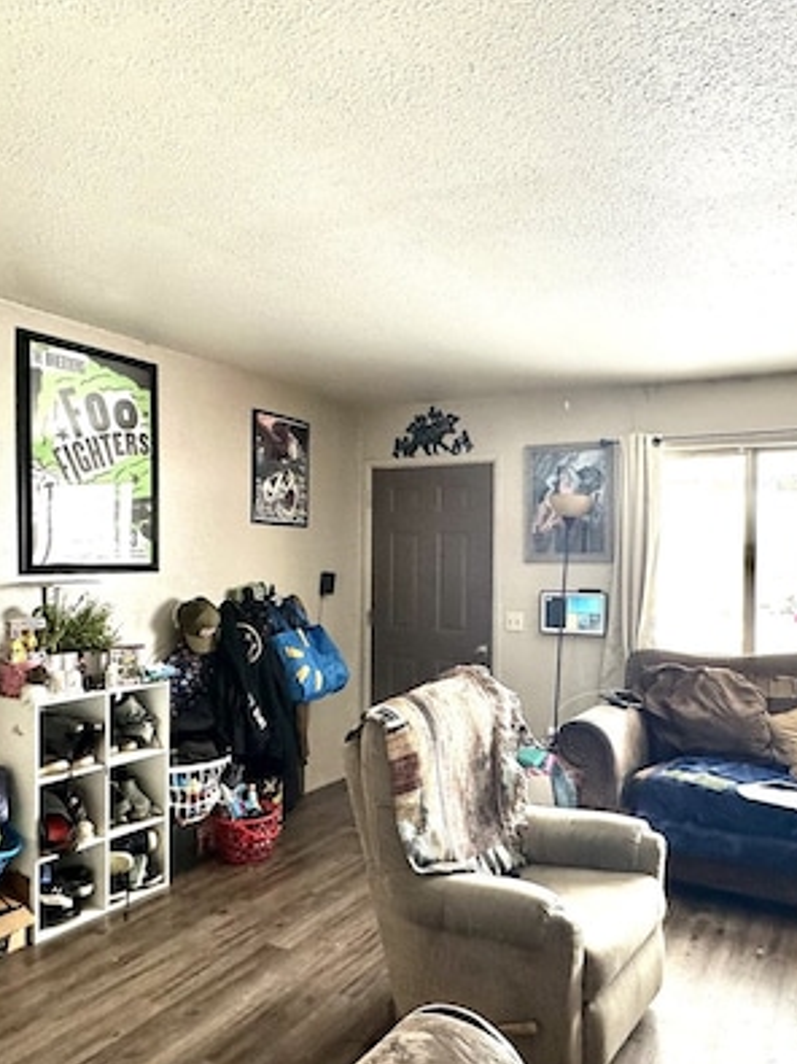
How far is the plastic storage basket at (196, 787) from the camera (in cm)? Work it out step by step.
Endpoints: (198, 761), (198, 823)
True size ≈ 28.7 cm
Apparent size = 823 - 761 = 62 px
Focal length ≈ 800 px
Depth = focal length × true size / apparent size = 800 × 28.7 / 62 = 370.3 cm
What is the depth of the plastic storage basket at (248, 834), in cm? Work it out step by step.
Endpoints: (205, 828), (282, 828)
True size ≈ 37.0 cm
Apparent size = 282 - 205 = 77 px
Depth = focal length × true size / apparent size = 800 × 37.0 / 77 = 384.4 cm
